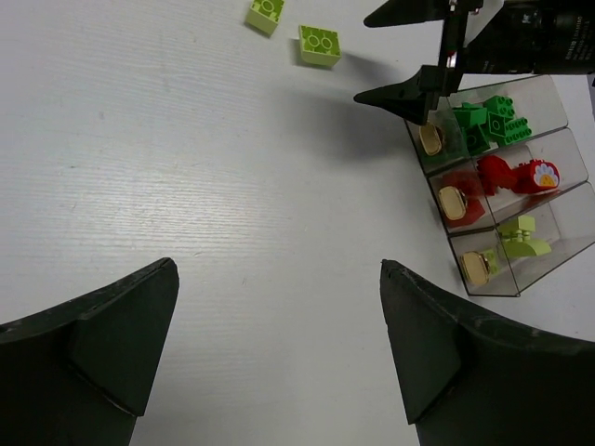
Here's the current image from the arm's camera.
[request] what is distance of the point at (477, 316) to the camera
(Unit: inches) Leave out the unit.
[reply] 3.4
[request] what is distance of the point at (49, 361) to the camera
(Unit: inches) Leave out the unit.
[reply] 2.8
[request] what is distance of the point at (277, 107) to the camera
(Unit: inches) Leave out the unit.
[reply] 15.1
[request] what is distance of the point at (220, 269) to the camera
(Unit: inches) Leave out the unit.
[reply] 13.0
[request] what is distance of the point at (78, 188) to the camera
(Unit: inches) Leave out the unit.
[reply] 11.6
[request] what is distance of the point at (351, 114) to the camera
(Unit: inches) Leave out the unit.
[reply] 16.6
